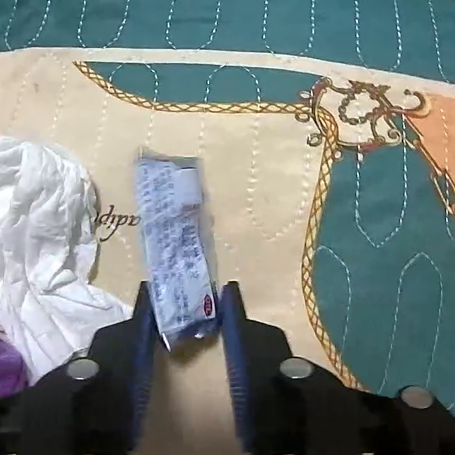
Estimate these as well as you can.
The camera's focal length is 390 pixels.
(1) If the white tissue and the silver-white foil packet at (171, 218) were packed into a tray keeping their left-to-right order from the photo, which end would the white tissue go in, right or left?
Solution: left
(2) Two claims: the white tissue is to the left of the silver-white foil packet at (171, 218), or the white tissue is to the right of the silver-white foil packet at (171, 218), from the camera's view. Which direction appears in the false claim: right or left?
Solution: right
